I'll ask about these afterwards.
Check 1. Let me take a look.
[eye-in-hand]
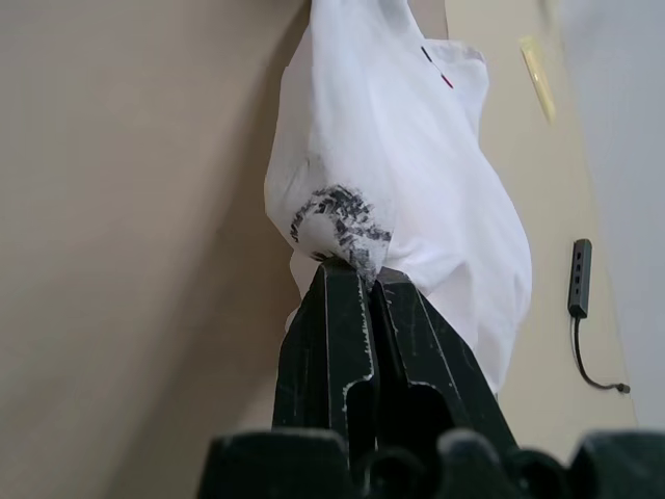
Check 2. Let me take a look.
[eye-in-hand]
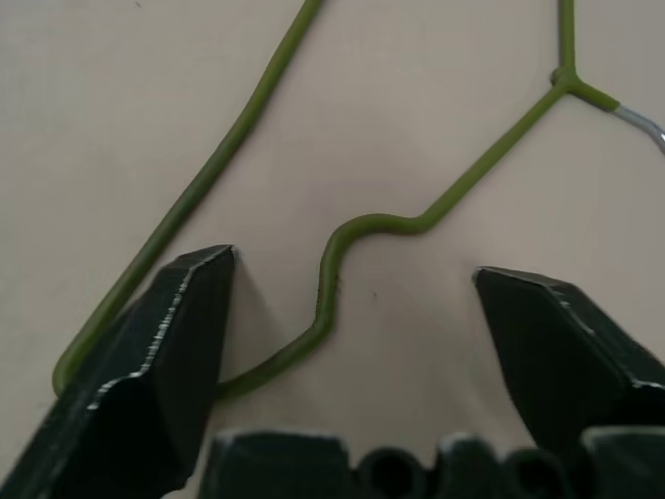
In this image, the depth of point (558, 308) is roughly 7 cm.
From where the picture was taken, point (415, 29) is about 14 cm away.
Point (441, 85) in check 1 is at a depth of 23 cm.
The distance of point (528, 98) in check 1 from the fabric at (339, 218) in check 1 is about 52 cm.
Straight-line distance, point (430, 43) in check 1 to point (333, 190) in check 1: 25 cm.
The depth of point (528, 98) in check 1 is 50 cm.
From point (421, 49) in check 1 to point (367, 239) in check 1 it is 20 cm.
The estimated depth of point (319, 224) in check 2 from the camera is 11 cm.
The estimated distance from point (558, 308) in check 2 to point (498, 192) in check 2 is 7 cm.
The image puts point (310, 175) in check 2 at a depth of 12 cm.
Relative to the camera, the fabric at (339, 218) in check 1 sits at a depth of 8 cm.
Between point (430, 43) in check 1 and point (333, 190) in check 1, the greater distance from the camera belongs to point (430, 43) in check 1.
